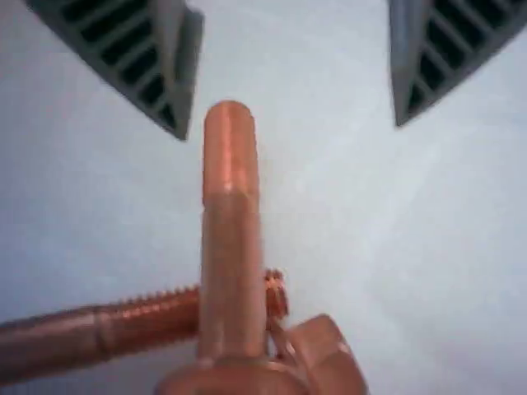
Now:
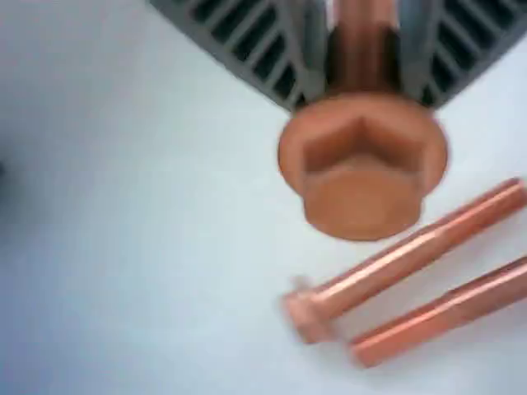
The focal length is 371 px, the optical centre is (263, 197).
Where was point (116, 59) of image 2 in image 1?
out of view
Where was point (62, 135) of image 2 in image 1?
out of view
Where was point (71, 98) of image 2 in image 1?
out of view
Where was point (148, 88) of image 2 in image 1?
out of view
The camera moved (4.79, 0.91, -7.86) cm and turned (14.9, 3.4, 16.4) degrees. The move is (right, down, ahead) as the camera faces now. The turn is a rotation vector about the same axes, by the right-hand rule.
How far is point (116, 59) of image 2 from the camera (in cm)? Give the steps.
Match in image 1: out of view, so can't triangulate
Depth: about 22.1 cm
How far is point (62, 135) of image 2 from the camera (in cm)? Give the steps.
Match in image 1: out of view, so can't triangulate
Depth: about 22.8 cm
